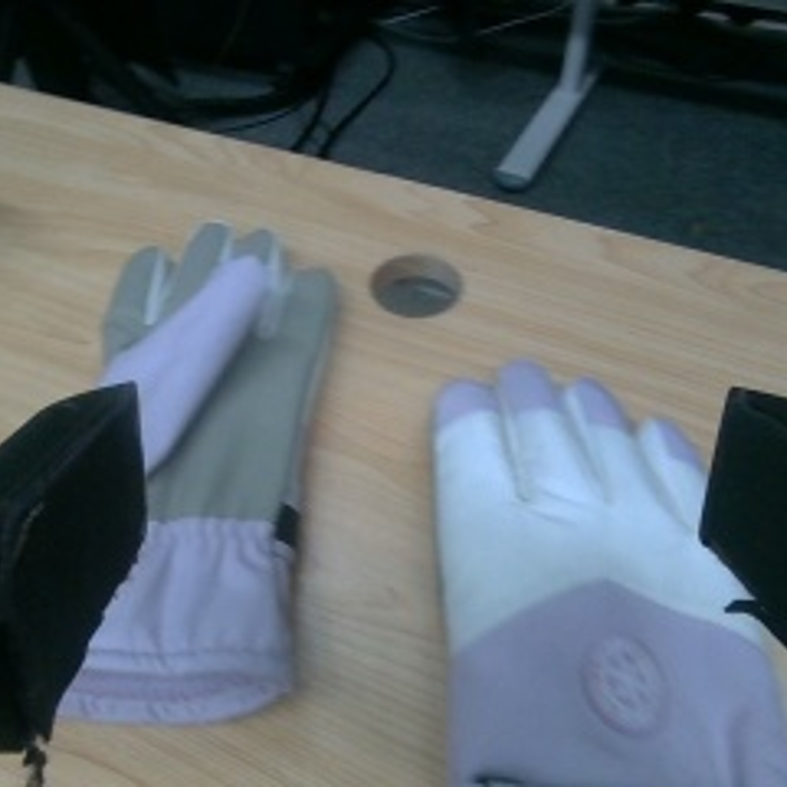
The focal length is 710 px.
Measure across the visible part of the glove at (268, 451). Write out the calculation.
Actual size ≈ 21.1 cm
Opposite edges: (166, 723), (332, 281)
Size in pixels = √((332 − 166)² + (723 − 281)²) = 472 px
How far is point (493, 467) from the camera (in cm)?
27.0
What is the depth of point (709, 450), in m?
0.310
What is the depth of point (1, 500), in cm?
6.5
